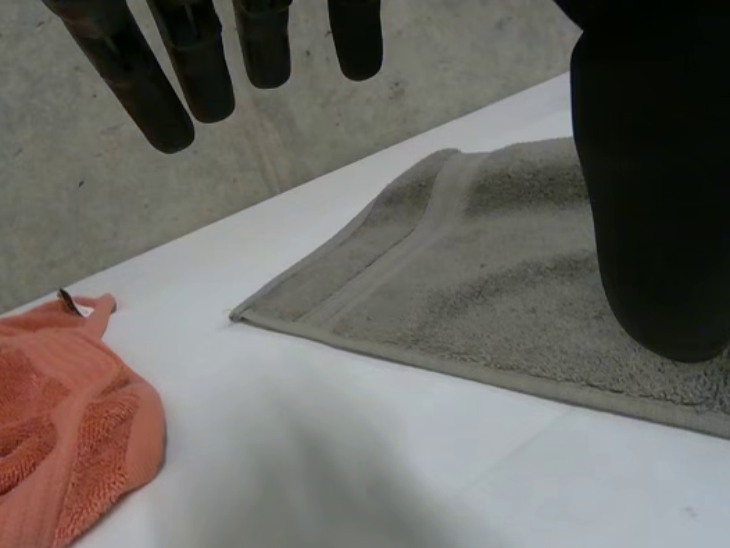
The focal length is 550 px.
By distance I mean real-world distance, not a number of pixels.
A straight line from point (96, 398) to point (60, 47) would be 43 cm long.
Ranking point (190, 215) and point (60, 47) by depth, the farther comes out as point (190, 215).
In camera coordinates, point (404, 278) has a depth of 39 cm.
The estimated depth of point (242, 343) from the camera is 38 cm.
The camera is separated from point (562, 540) by 19 cm.
The estimated depth of point (96, 398) from the camera is 30 cm.
